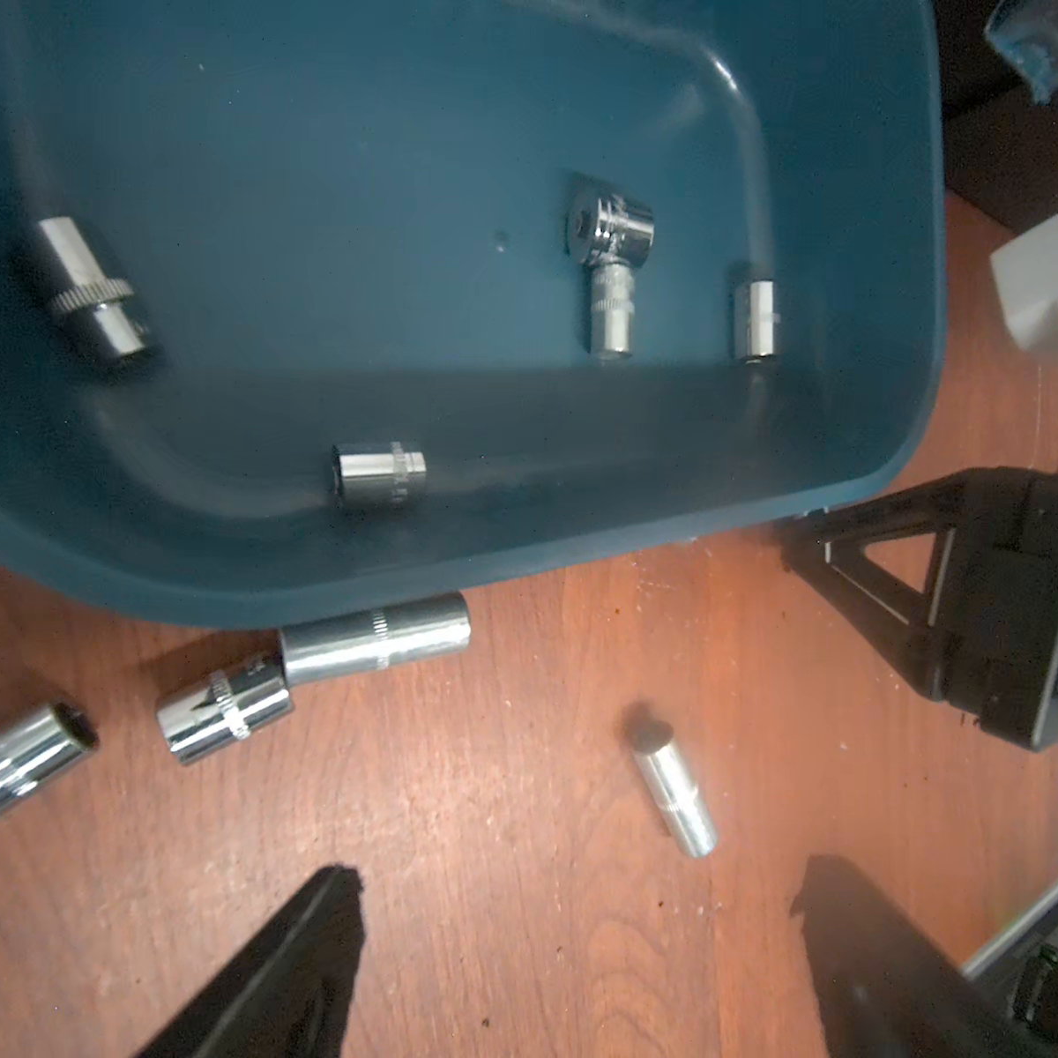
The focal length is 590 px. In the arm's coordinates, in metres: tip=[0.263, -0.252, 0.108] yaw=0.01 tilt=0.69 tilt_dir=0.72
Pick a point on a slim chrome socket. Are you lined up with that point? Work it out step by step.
Slim chrome socket: pixel (50, 740)
Where the gripper would land if it went straight down: (420, 705)
Offset right in the image ≈ -0.081 m
Offset up in the image ≈ 0.011 m (measured parallel to the ground, though from here the point appears below the landing spot)
Image right, in the arm's axes = (cos(yaw), sin(yaw)) = (cos(0.01), sin(0.01)) = (1.000, 0.010)
Image up, in the arm's axes = (-sin(yaw), cos(yaw)) = (-0.010, 1.000)
Move = offset right · image right + offset up · image up = -0.081 · (1.000, 0.010) + 0.011 · (-0.010, 1.000) = (-0.081, 0.010) m
Goal = tip + move = (0.263, -0.252) + (-0.081, 0.010) = (0.182, -0.242) m
Length of the move = √((-0.081)² + 0.010²) = 0.082 m
Lined up (within 0.02 m)? 0.082 ≥ 0.02, so no
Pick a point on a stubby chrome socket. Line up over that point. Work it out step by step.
Stubby chrome socket: pixel (609, 226)
Where the gripper would land if it went straight down: (420, 705)
Offset right in the image ≈ 0.052 m
Offset up in the image ≈ 0.135 m
Image right, in the arm's axes = (cos(yaw), sin(yaw)) = (cos(0.01), sin(0.01)) = (1.000, 0.010)
Image up, in the arm's axes = (-sin(yaw), cos(yaw)) = (-0.010, 1.000)
Move = offset right · image right + offset up · image up = 0.052 · (1.000, 0.010) + 0.135 · (-0.010, 1.000) = (0.051, 0.136) m
Goal = tip + move = (0.263, -0.252) + (0.051, 0.136) = (0.314, -0.116) m
Length of the move = √(0.051² + 0.136²) = 0.145 m
Lined up already (within 0.02 m)? 0.145 ≥ 0.02, so no
